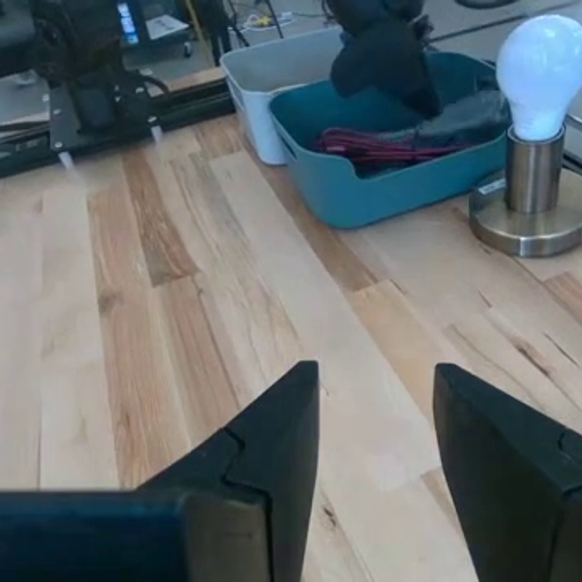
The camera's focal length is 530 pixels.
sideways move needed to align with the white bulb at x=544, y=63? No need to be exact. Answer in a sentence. Taken left-right from the claw, the white bulb at x=544, y=63 is located 12 cm to the right.
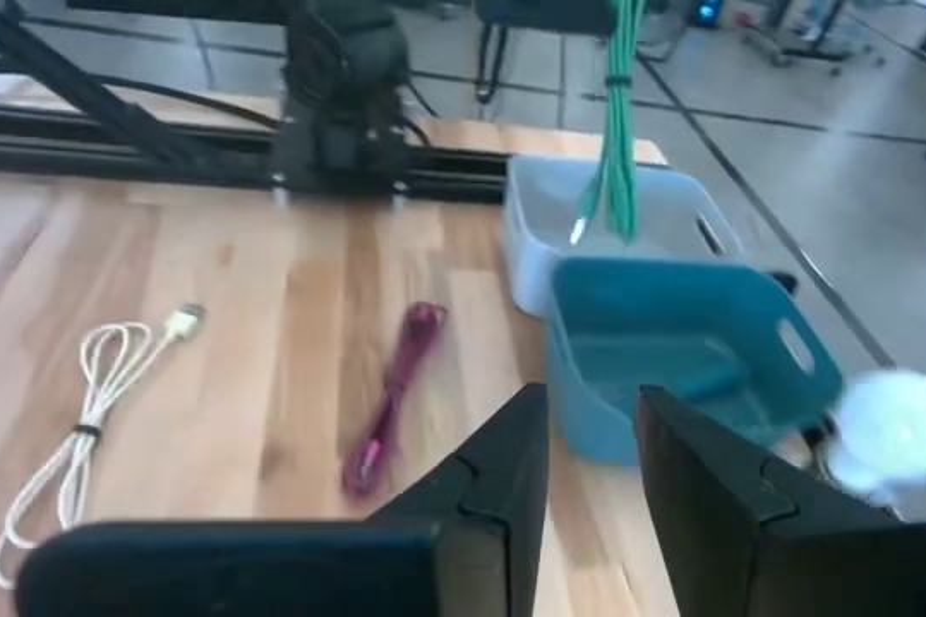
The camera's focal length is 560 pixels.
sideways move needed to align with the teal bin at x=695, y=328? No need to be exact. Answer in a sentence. Taken left-right from the claw, the teal bin at x=695, y=328 is located 12 cm to the right.
